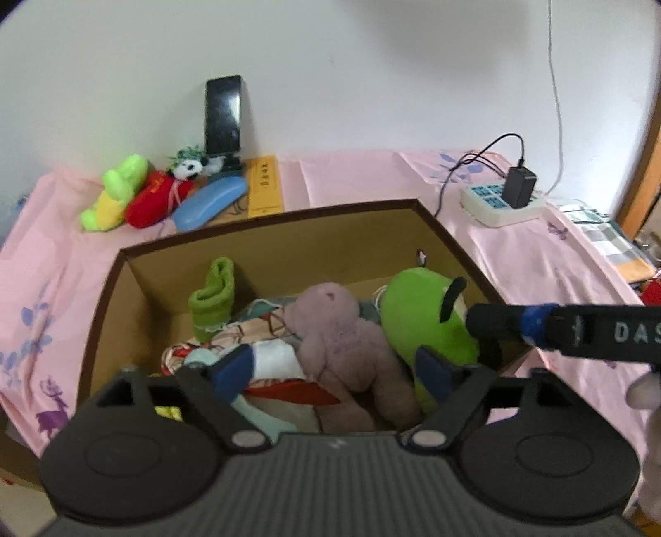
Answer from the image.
**Question:** need distance the charger at pixel (520, 187) to the green frog plush at pixel (417, 318)
(Unit: cm) Leave out the unit.
**Answer:** 34.5

**Question:** how far away is the green-and-yellow plush at pixel (115, 193) from the camera in this shot
(Unit: cm) Leave out the unit.
**Answer:** 41.5

**Question:** From where this photo was taken, how far away is the rolled green sock at pixel (213, 297) in cm? Leave out the unit.
**Answer:** 27.0

